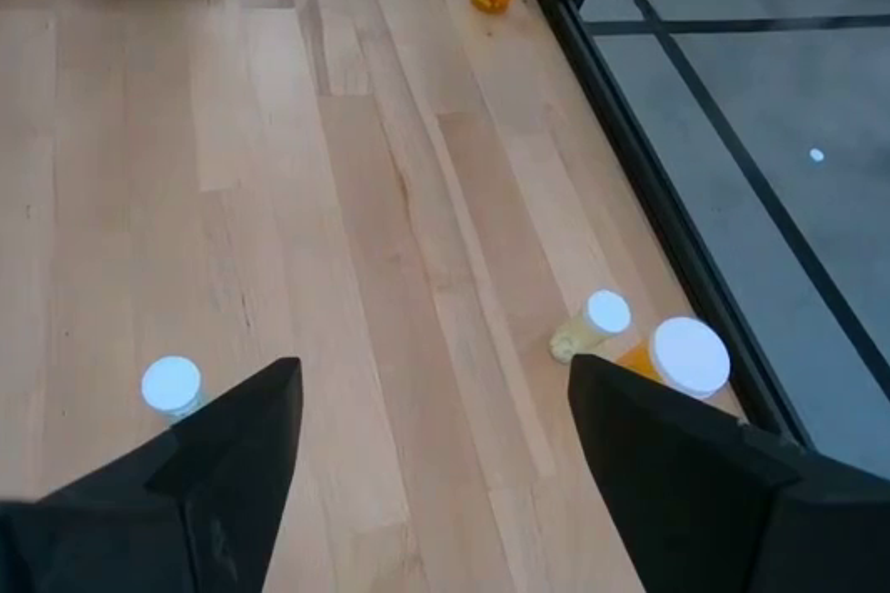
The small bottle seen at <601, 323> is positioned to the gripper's right.
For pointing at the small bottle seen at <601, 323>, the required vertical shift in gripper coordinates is down.
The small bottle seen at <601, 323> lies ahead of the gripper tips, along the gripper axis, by 19 centimeters.
